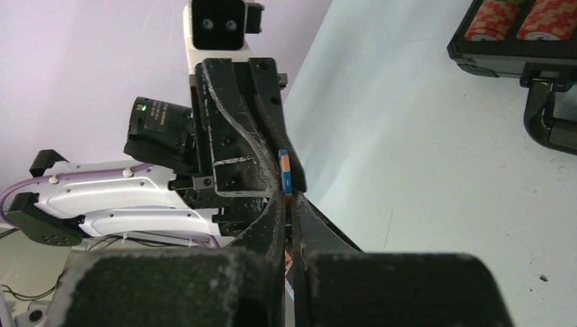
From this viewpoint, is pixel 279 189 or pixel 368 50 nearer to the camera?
pixel 279 189

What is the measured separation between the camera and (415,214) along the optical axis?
35.6 centimetres

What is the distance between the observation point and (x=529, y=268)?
0.837 feet

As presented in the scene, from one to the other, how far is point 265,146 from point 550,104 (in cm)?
26.0

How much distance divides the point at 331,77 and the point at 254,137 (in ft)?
1.493

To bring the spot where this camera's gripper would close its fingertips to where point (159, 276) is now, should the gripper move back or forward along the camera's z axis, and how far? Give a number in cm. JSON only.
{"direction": "back", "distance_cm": 11.7}

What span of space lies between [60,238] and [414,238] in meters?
0.467

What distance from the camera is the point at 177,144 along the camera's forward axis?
0.940 feet

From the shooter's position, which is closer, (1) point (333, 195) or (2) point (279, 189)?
(2) point (279, 189)

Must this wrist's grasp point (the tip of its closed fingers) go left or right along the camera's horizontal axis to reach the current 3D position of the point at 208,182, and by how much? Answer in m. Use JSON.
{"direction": "left", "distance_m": 0.063}

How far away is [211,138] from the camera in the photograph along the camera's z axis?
0.697 ft

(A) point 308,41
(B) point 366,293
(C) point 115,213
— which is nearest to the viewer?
(B) point 366,293

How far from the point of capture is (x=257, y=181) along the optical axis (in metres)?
0.183

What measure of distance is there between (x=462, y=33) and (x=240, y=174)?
0.962ft

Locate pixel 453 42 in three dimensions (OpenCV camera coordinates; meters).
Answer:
(0.182, -0.137, 0.325)

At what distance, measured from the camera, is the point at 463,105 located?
0.347 metres

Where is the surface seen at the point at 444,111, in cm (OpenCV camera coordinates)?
(19.3, -6.7, 36.6)

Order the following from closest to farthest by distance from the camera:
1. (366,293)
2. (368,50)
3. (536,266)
(366,293) → (536,266) → (368,50)

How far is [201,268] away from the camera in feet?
0.108

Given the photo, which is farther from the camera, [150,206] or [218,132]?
[150,206]

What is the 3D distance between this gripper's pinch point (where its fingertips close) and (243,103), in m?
0.085

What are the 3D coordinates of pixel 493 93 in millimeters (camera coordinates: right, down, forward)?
(226, -79, 324)

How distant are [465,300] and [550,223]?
0.306 metres

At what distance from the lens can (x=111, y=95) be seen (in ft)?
1.997

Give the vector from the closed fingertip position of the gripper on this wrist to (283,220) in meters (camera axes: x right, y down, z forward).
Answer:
(-0.002, 0.003, -0.046)

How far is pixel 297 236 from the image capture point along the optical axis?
3.57 inches

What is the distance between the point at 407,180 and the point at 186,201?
28.1cm
